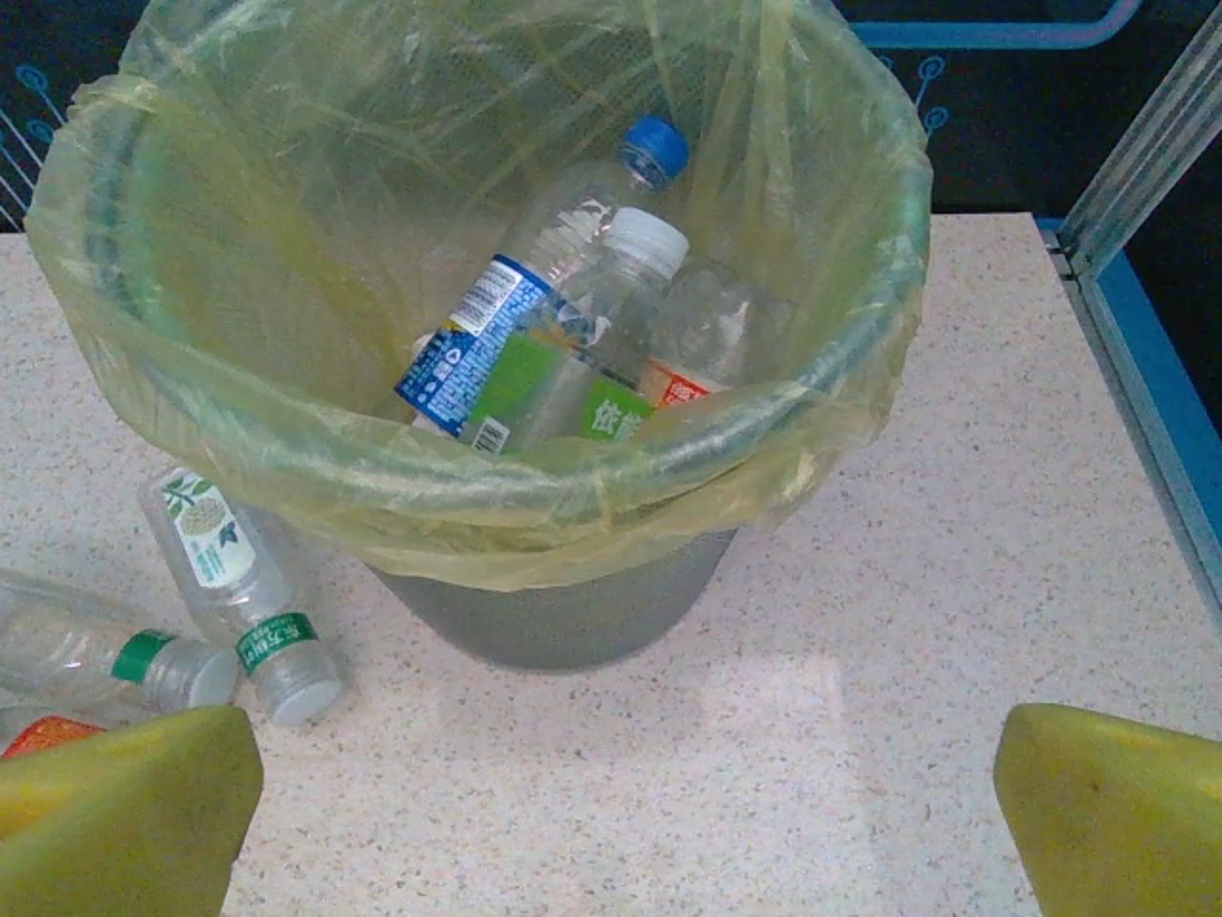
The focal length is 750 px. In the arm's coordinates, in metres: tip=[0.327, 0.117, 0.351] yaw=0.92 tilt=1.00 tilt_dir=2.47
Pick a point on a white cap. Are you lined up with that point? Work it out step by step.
White cap: pixel (638, 234)
Going straight down, the gripper lands at: (611, 872)
Error right in the picture ≈ 0.011 m
Error up in the picture ≈ 0.210 m
Picture right, in the arm's axes = (cos(yaw), sin(yaw)) = (cos(0.92), sin(0.92)) = (0.606, 0.796)
Picture up, in the arm's axes = (-sin(yaw), cos(yaw)) = (-0.796, 0.606)
Move = error right × picture right + error up × picture up = 0.011 × (0.606, 0.796) + 0.210 × (-0.796, 0.606) = (-0.160, 0.136) m
Goal = tip + move = (0.327, 0.117) + (-0.160, 0.136) = (0.167, 0.253) m
Length of the move = √((-0.160)² + 0.136²) = 0.210 m
Lined up (within 0.02 m)? 0.210 ≥ 0.02, so no
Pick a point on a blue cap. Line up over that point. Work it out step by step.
Blue cap: pixel (655, 148)
Going straight down, the gripper lands at: (611, 872)
Error right in the picture ≈ 0.020 m
Error up in the picture ≈ 0.281 m
Picture right, in the arm's axes = (cos(yaw), sin(yaw)) = (cos(0.92), sin(0.92)) = (0.606, 0.796)
Picture up, in the arm's axes = (-sin(yaw), cos(yaw)) = (-0.796, 0.606)
Move = error right × picture right + error up × picture up = 0.020 × (0.606, 0.796) + 0.281 × (-0.796, 0.606) = (-0.212, 0.186) m
Goal = tip + move = (0.327, 0.117) + (-0.212, 0.186) = (0.115, 0.303) m
Length of the move = √((-0.212)² + 0.186²) = 0.282 m
Lined up before moving (within 0.02 m)? 0.282 ≥ 0.02, so no
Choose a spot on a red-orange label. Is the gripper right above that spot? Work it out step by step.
Red-orange label: pixel (48, 730)
Going straight down, the gripper lands at: (611, 872)
Error right in the picture ≈ -0.276 m
Error up in the picture ≈ 0.060 m
Picture right, in the arm's axes = (cos(yaw), sin(yaw)) = (cos(0.92), sin(0.92)) = (0.606, 0.796)
Picture up, in the arm's axes = (-sin(yaw), cos(yaw)) = (-0.796, 0.606)
Move = error right × picture right + error up × picture up = -0.276 × (0.606, 0.796) + 0.060 × (-0.796, 0.606) = (-0.215, -0.183) m
Goal = tip + move = (0.327, 0.117) + (-0.215, -0.183) = (0.112, -0.066) m
Length of the move = √((-0.215)² + (-0.183)²) = 0.282 m
Lined up (within 0.02 m)? 0.282 ≥ 0.02, so no
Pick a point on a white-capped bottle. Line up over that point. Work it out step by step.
White-capped bottle: pixel (226, 553)
Going straight down, the gripper lands at: (611, 872)
Error right in the picture ≈ -0.209 m
Error up in the picture ≈ 0.152 m
Picture right, in the arm's axes = (cos(yaw), sin(yaw)) = (cos(0.92), sin(0.92)) = (0.606, 0.796)
Picture up, in the arm's axes = (-sin(yaw), cos(yaw)) = (-0.796, 0.606)
Move = error right × picture right + error up × picture up = -0.209 × (0.606, 0.796) + 0.152 × (-0.796, 0.606) = (-0.248, -0.074) m
Goal = tip + move = (0.327, 0.117) + (-0.248, -0.074) = (0.079, 0.043) m
Length of the move = √((-0.248)² + (-0.074)²) = 0.259 m
Lined up before moving (within 0.02 m)? 0.259 ≥ 0.02, so no
